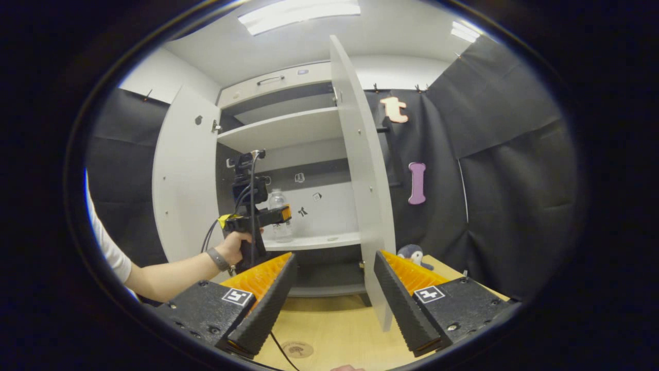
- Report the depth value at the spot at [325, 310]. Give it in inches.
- Around 17.5 inches.
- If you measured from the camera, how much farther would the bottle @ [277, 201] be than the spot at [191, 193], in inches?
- 6.8 inches.
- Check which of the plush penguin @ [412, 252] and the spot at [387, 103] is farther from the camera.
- The spot at [387, 103] is farther.
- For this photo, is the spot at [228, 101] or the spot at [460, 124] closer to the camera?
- The spot at [228, 101], I think.
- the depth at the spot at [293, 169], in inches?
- Looks like 28.8 inches.
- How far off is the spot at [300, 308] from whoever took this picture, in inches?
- I'd say 18.3 inches.
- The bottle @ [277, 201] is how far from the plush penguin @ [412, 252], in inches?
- About 19.6 inches, straight-line.
